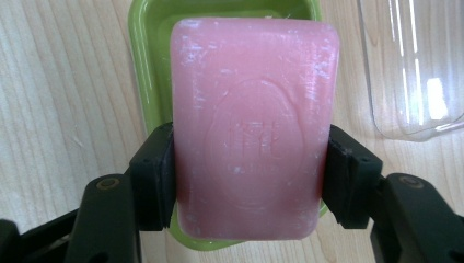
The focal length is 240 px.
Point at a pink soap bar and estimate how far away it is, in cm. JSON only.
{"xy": [253, 65], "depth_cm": 6.4}
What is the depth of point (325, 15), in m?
0.16
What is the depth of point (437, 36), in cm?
18.7
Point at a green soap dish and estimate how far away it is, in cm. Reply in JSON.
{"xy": [155, 14], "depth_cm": 10.7}
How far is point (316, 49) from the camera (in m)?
0.06
